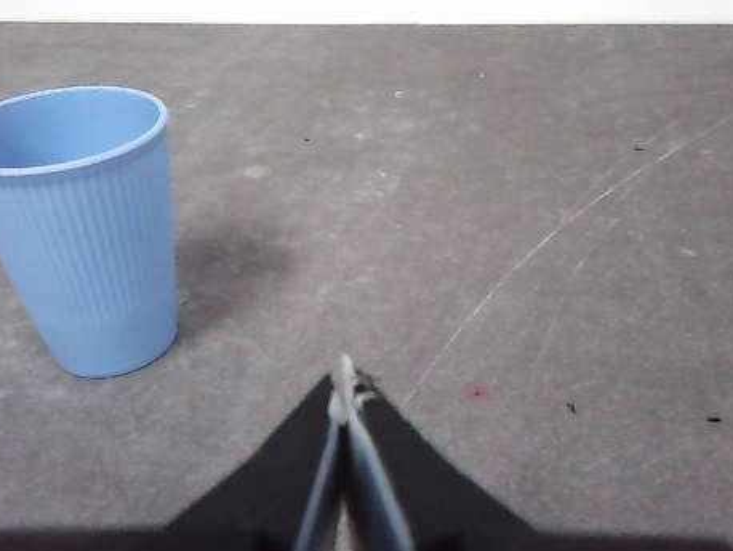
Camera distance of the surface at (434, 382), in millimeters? 307mm
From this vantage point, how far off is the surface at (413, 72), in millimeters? 611mm
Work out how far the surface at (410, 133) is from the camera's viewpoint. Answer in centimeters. 51.1cm
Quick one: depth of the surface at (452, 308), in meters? 0.346m
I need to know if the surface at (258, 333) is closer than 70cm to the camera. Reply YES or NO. YES
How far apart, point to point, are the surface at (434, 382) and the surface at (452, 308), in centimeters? 5.1cm
